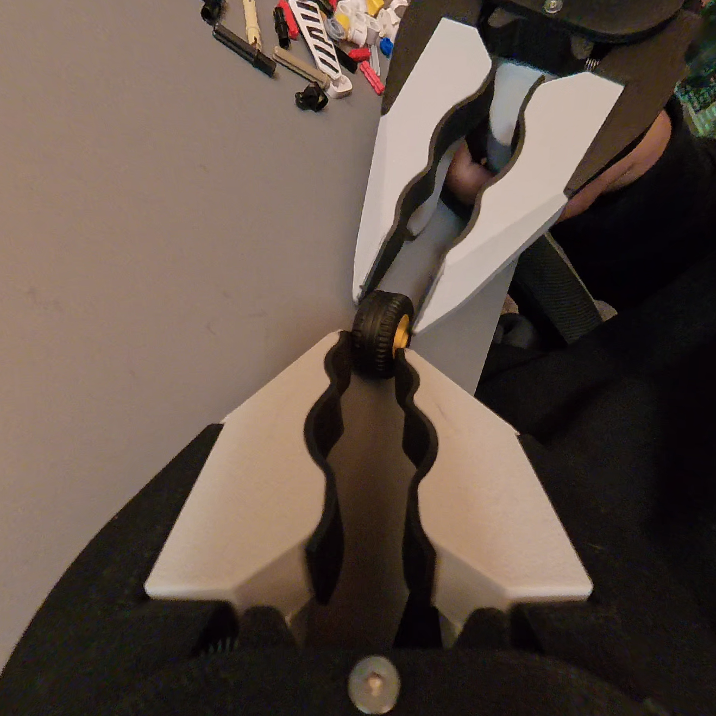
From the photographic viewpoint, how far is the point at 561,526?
7.0cm

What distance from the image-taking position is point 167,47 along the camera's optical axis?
161 millimetres

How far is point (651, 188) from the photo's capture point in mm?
243

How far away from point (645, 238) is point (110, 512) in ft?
1.01

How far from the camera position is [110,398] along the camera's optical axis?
113 mm

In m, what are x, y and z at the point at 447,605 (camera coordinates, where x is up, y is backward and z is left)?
(-0.043, -0.072, -0.015)

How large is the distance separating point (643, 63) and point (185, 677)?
19.6 cm

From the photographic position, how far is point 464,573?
0.06 meters

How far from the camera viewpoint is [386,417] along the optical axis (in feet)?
0.54

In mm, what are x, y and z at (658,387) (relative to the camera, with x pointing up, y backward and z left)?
(-15, -201, -144)

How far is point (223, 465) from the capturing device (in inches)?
3.36

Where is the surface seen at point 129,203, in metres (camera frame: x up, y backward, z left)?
(0.043, -0.134, 0.065)

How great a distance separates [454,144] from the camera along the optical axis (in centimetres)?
18.5

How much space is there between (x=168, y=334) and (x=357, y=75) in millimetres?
174

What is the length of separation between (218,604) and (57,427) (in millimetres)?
68

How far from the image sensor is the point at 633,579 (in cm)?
6.1
